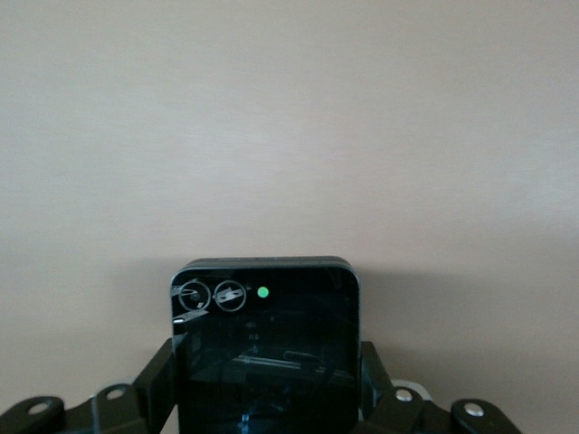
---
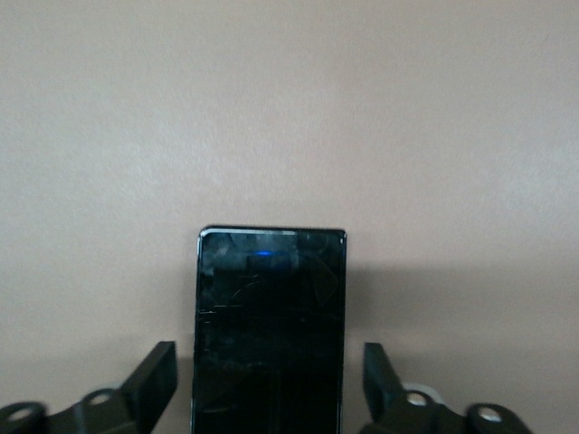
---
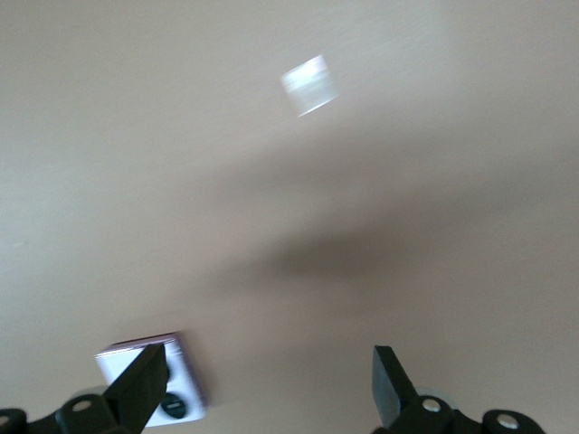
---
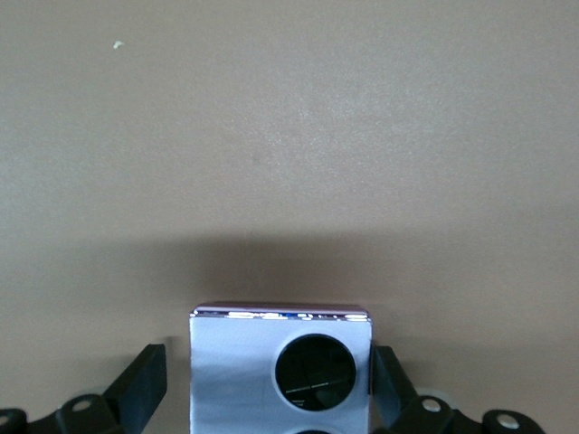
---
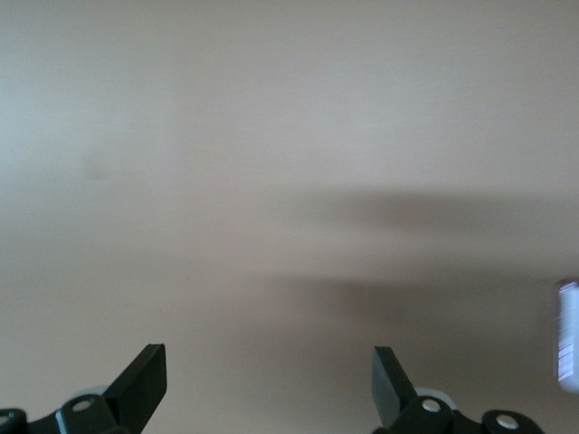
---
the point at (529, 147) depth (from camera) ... 10.3 inches
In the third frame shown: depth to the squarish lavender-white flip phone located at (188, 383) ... 12.3 inches
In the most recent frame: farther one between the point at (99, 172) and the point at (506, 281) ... the point at (99, 172)
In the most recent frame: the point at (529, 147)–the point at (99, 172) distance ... 15.7 inches
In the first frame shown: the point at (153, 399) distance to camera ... 4.7 inches
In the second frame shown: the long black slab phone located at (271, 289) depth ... 6.0 inches
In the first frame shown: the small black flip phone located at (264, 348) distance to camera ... 5.0 inches
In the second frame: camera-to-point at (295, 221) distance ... 6.9 inches
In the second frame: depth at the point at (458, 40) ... 7.1 inches
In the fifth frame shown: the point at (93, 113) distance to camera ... 14.1 inches
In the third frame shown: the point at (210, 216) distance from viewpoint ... 10.7 inches
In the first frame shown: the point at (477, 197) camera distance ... 7.6 inches
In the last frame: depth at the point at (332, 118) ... 11.6 inches
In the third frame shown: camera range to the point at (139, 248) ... 11.3 inches
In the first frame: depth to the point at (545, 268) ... 7.7 inches
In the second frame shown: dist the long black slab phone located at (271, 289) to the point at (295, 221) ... 1.5 inches
